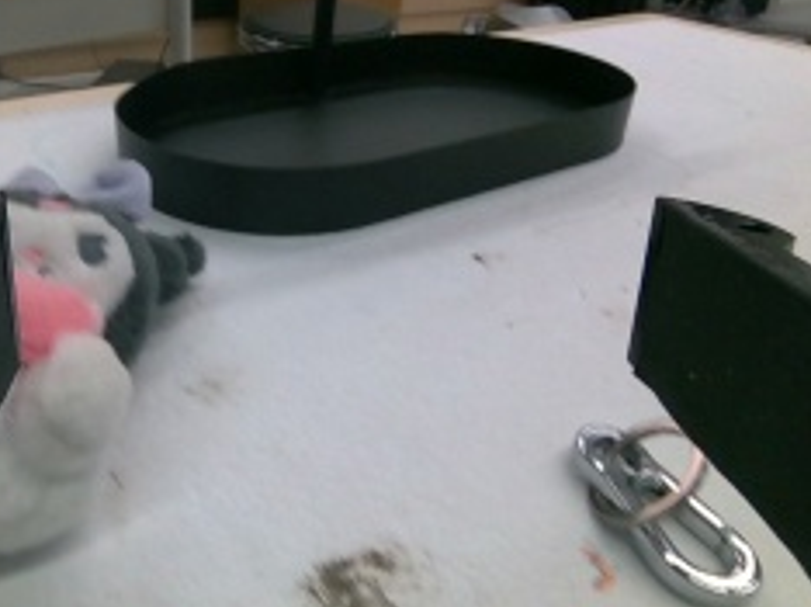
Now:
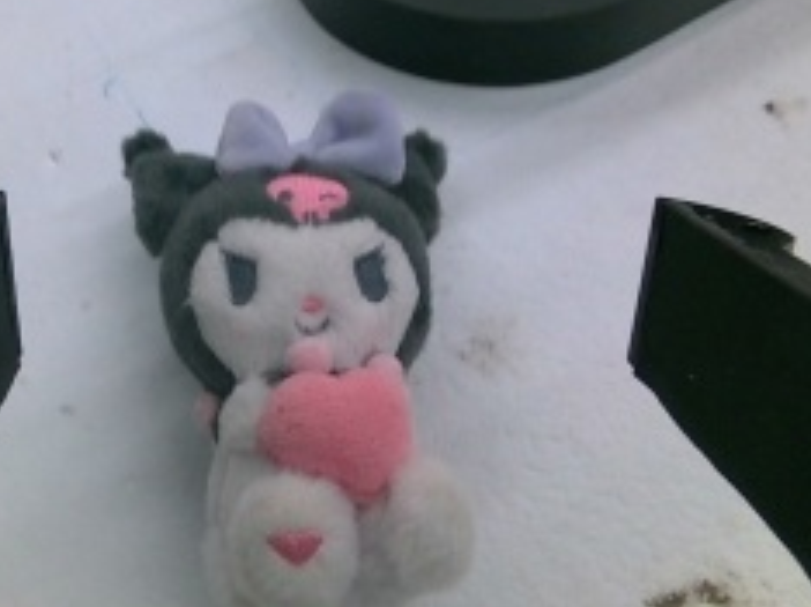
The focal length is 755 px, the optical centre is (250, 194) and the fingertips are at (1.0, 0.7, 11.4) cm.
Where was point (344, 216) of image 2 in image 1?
[81, 210]
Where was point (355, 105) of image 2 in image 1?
[118, 170]
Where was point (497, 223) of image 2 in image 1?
[244, 313]
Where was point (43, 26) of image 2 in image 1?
out of view
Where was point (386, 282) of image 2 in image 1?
[103, 254]
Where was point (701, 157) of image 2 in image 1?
[420, 281]
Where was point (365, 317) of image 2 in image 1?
[77, 271]
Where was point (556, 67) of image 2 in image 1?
[315, 220]
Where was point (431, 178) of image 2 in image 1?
[187, 263]
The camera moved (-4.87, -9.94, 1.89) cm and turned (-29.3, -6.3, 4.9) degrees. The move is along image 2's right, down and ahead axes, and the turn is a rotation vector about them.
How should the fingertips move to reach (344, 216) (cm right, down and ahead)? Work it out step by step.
Match in image 1: (81, 210)
Lens distortion: small
Without the rotation = (81, 210) rotated by (29.3, 6.3, -4.9) degrees = (137, -191)
Disparity in y = -191 − 216 = -407 px
Pixels from centre = -191 − 194 = -385 px
Depth = (focal length × move down − pixels from centre × move ahead) ÷ disparity = (755 × (-9.94) − (-385) × 1.89) ÷ (-407) = (-7504.7 − (-727.65)) ÷ (-407) = -6777.05 ÷ (-407) = 16.7 cm
Right of the camera = (x − centre x) × depth ÷ focal length = (344 − 250) × 16.7 ÷ 755 = 2.1 cm
Down from the camera = (y − centre y) × depth ÷ focal length = (216 − 194) × 16.7 ÷ 755 = 0.5 cm
Offset = (right, down, depth) − fingertips = (2.1, 0.5, 16.7) − (1.0, 0.7, 11.4) = (1.1, -0.2, 5.3) cm
Would closing now pinch that exact spot? no
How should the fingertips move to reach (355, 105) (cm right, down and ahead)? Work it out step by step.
Match in image 1: (118, 170)
Lens distortion: small
Without the rotation = (118, 170) rotated by (29.3, 6.3, -4.9) degrees = (169, -247)
Disparity in y = -247 − 105 = -352 px
Pixels from centre = -247 − 194 = -441 px
Depth = (focal length × move down − pixels from centre × move ahead) ÷ disparity = (755 × (-9.94) − (-441) × 1.89) ÷ (-352) = (-7504.7 − (-833.49)) ÷ (-352) = -6671.21 ÷ (-352) = 19.0 cm
Right of the camera = (x − centre x) × depth ÷ focal length = (355 − 250) × 19.0 ÷ 755 = 2.6 cm
Down from the camera = (y − centre y) × depth ÷ focal length = (105 − 194) × 19.0 ÷ 755 = -2.2 cm
Offset = (right, down, depth) − fingertips = (2.6, -2.2, 19.0) − (1.0, 0.7, 11.4) = (1.6, -2.9, 7.6) cm
Would closing now pinch that exact spot? no
